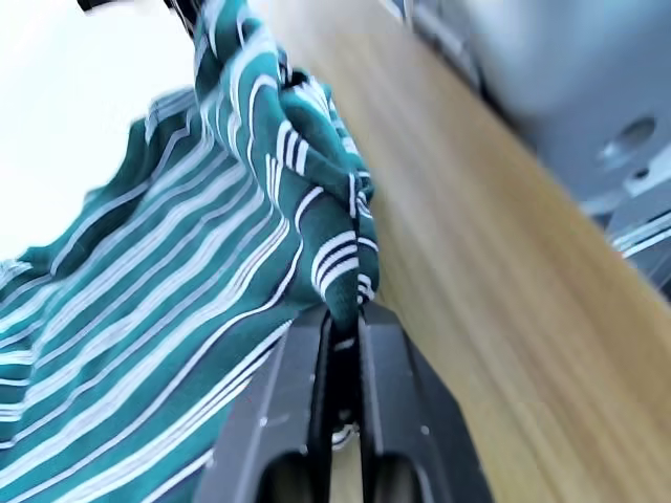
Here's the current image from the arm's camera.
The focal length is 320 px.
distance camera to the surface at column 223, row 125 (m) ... 0.150
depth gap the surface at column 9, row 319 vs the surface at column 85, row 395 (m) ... 0.056
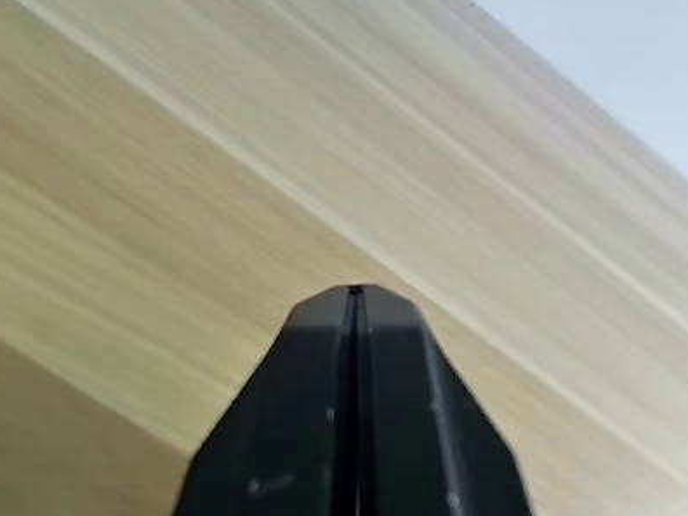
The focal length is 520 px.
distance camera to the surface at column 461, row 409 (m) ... 0.066
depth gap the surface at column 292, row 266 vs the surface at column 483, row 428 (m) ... 0.072
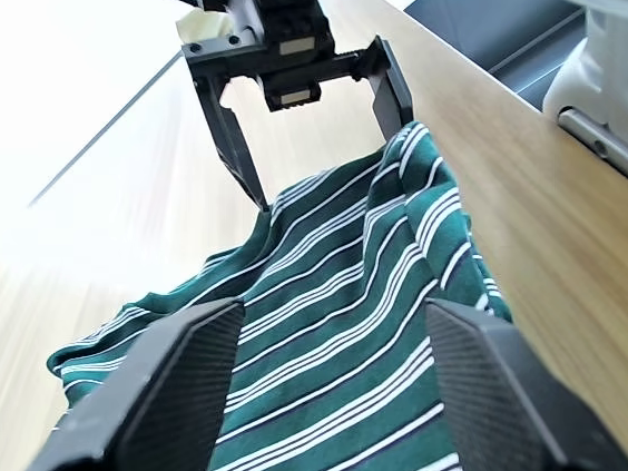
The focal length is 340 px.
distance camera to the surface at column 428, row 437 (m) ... 0.116
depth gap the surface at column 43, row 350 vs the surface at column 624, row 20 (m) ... 0.241
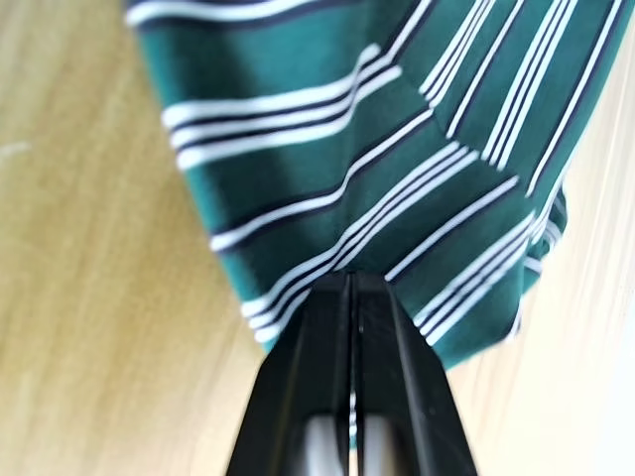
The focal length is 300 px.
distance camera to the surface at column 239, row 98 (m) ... 0.078
